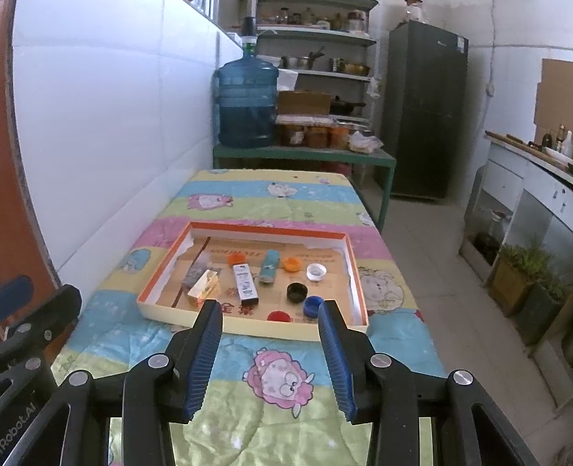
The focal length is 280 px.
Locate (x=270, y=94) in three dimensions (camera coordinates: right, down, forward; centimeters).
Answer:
(-6.2, -59.9, 110.6)

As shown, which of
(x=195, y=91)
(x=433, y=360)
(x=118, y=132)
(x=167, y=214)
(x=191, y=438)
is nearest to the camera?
(x=191, y=438)

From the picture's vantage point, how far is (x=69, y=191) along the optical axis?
30.8 centimetres

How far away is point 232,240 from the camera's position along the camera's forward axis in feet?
1.722

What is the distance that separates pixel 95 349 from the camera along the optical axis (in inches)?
10.91

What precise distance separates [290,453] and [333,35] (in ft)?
7.880

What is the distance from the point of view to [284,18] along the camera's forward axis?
73.71 inches

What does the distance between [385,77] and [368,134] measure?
121.1cm

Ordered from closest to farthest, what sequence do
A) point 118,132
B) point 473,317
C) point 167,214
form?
point 118,132 < point 167,214 < point 473,317

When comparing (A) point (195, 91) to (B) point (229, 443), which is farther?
(A) point (195, 91)

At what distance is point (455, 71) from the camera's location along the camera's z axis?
163.2 centimetres

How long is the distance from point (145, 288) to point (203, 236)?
0.195 meters

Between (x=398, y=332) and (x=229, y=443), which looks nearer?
(x=229, y=443)

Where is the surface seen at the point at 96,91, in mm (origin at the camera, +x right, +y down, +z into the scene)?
(-299, -229, 329)

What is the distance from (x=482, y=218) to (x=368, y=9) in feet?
6.511

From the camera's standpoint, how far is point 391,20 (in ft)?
5.862

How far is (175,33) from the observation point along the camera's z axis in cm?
57.4

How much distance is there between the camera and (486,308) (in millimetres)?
1098

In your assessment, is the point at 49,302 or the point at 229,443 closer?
the point at 49,302

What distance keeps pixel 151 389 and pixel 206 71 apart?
3.631 ft

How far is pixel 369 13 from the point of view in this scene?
1856mm

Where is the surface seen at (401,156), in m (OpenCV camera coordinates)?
(0.916, -0.607, 2.035)

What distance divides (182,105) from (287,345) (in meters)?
0.724
